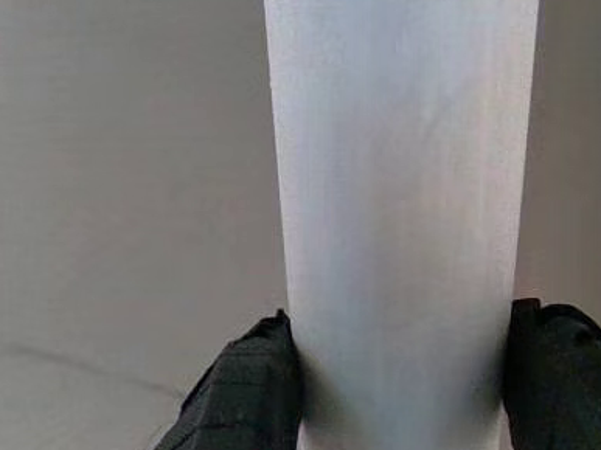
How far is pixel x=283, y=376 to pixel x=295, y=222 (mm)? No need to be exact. 21 millimeters
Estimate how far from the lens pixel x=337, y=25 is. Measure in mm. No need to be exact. 71 millimeters
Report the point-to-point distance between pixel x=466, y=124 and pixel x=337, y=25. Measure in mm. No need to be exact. 18 millimeters
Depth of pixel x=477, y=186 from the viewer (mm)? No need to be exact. 75 millimeters
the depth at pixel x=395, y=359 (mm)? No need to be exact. 81 millimeters
